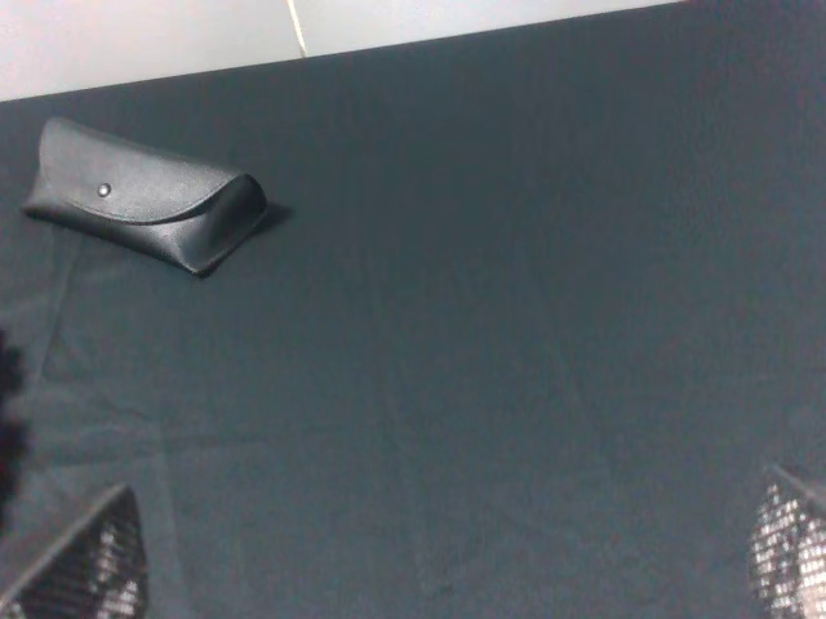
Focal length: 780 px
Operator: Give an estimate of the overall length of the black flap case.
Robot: ~15.4 centimetres
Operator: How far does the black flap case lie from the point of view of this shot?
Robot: ~48.5 centimetres
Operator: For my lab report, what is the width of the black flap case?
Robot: ~6.3 centimetres
